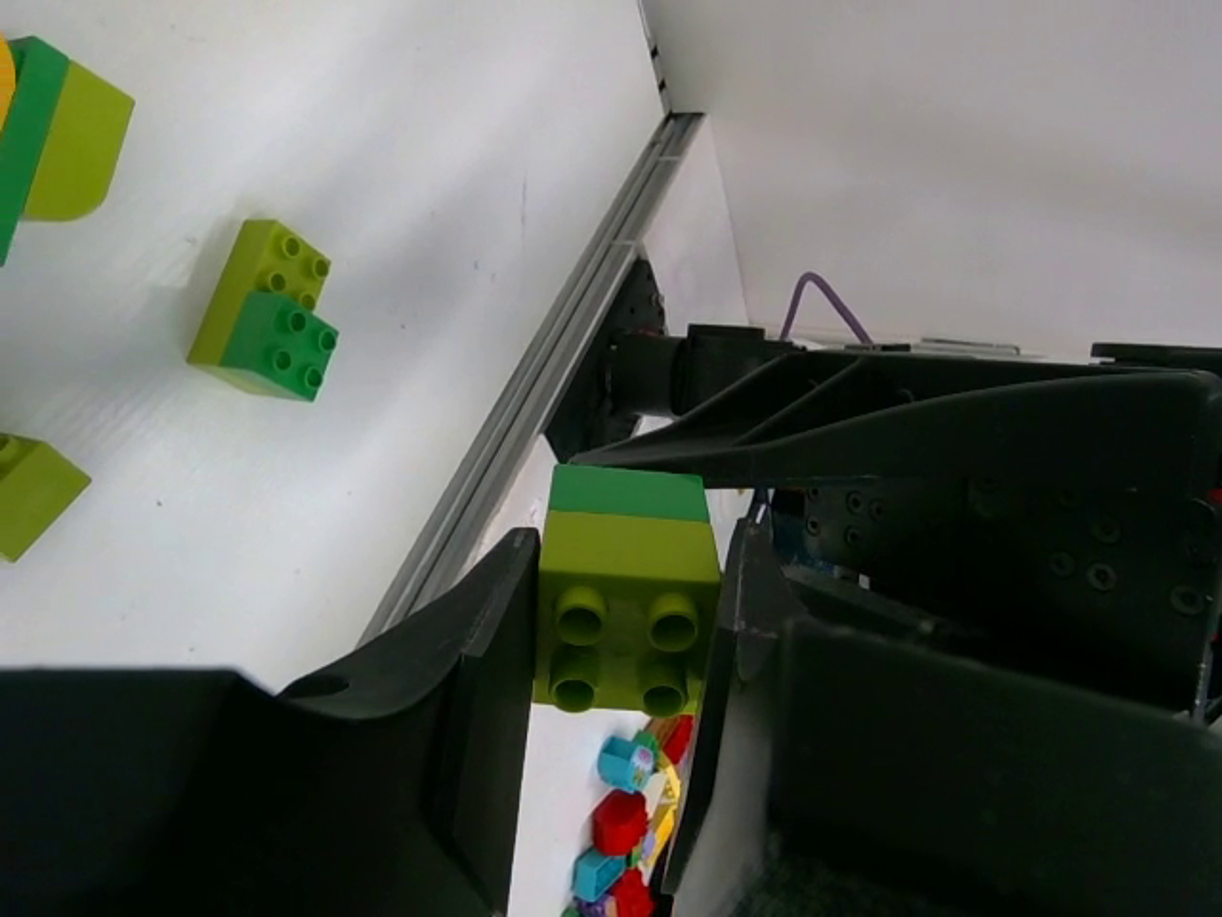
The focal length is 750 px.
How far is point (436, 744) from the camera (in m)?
0.071
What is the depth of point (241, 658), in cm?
32.8
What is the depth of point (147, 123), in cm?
26.2
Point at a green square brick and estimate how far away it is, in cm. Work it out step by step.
Location: (631, 583)
Opposite edges: (621, 707), (633, 516)
Size in the image = sqrt((633 - 621)^2 + (707 - 516)^2) = 191 px
Actual size ≈ 3.5 cm
Distance from the camera = focal length * actual size / size in the image = 750 * 3.5 / 191 = 13.7 cm
